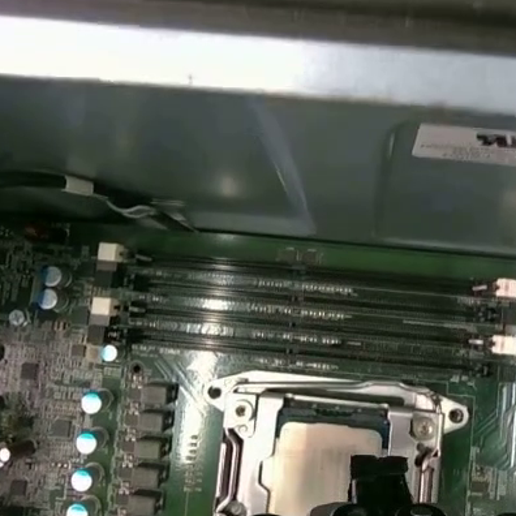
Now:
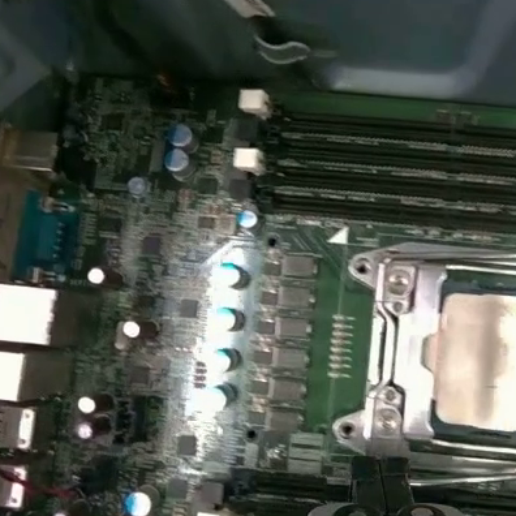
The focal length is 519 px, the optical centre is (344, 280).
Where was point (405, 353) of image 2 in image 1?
[248, 473]
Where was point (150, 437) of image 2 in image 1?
out of view
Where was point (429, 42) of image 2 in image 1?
[258, 208]
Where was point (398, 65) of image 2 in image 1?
[244, 214]
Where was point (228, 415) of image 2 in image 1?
out of view
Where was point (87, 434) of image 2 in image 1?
out of view
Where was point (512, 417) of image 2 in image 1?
out of view
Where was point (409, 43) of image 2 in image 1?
[242, 207]
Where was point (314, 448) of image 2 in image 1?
out of view
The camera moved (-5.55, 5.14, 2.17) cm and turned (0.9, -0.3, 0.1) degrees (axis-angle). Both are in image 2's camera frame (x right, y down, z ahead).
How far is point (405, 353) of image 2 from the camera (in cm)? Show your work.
Same point in image 1: (248, 473)
Lens distortion: small
Without the rotation = (248, 473) rotated by (-0.9, 0.3, -0.1) degrees = (251, 482)
Parallax in x = 251 - 405 = -154 px
Pixels from centre = 251 - 344 = -93 px
Depth = (focal length × move right - pixels from centre × move ahead) / parallax = (519 × (-5.55) - (-93) × 2.17) / (-154) = (-2880.45 - (-201.81)) / (-154) = -2678.64 / (-154) = 17.4 cm
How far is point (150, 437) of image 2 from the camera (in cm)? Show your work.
Same point in image 1: out of view, so can't triangulate
Depth by eye ≈ 17.4 cm
